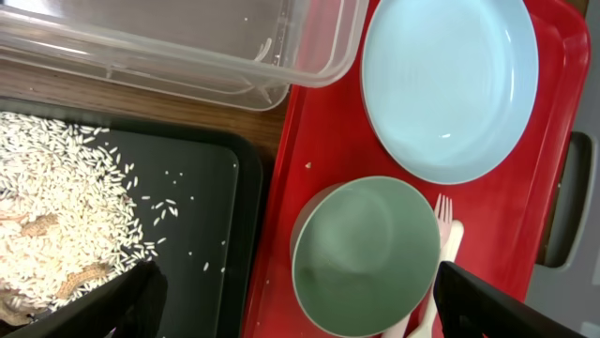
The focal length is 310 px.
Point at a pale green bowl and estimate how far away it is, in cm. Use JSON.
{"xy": [366, 258], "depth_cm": 26.8}
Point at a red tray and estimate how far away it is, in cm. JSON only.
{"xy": [308, 122], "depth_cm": 23.7}
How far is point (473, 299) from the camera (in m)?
0.074
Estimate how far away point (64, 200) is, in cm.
19.0
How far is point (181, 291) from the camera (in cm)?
22.2
